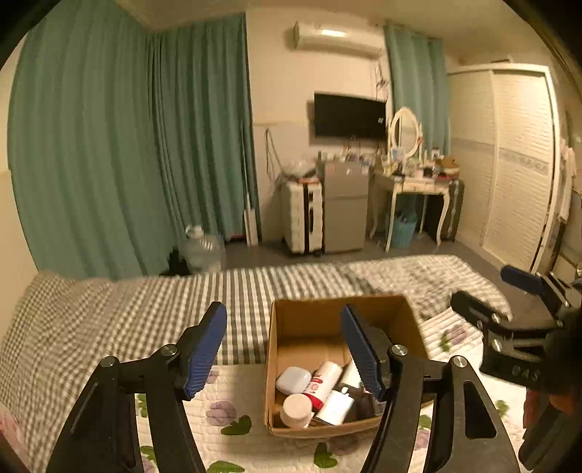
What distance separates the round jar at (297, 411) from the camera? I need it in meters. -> around 0.199 m
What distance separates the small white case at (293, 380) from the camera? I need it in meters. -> around 0.293 m
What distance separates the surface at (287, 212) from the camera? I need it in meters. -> around 1.834 m
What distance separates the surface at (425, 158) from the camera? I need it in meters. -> around 1.887 m
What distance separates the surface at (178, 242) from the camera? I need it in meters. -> around 2.129 m
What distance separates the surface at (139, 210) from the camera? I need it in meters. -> around 1.447 m
